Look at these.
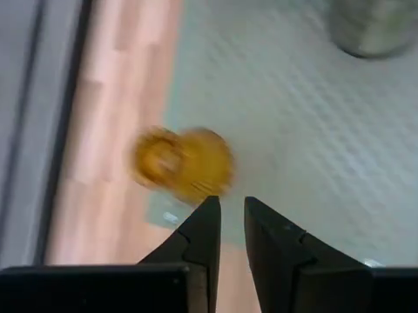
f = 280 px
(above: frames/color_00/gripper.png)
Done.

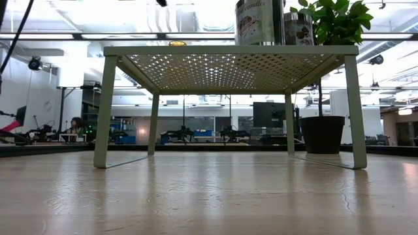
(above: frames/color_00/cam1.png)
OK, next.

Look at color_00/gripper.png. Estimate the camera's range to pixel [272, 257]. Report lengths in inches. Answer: 3 inches
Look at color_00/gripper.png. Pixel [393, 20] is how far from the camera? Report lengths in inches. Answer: 10 inches
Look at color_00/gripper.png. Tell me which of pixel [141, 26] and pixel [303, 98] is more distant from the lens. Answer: pixel [141, 26]
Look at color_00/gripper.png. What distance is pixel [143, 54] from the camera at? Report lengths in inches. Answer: 19 inches
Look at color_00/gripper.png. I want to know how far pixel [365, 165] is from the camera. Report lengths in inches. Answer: 10 inches
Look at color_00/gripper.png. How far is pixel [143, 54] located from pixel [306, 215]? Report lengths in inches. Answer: 15 inches
